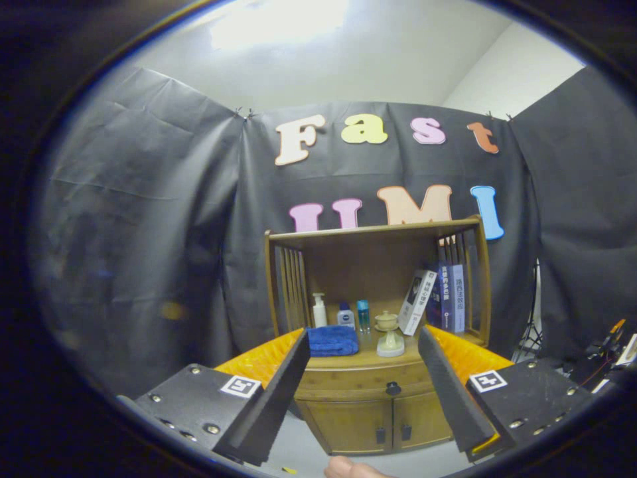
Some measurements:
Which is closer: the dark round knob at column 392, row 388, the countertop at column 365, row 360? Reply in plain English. The dark round knob is closest.
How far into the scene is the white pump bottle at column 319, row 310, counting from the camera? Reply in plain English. Maybe 75.3 cm.
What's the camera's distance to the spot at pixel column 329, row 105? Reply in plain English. 101.9 cm from the camera.
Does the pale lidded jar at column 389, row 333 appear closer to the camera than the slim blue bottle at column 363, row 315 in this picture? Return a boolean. true
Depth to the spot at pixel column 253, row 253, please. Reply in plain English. The camera is 90.0 cm from the spot at pixel column 253, row 253.
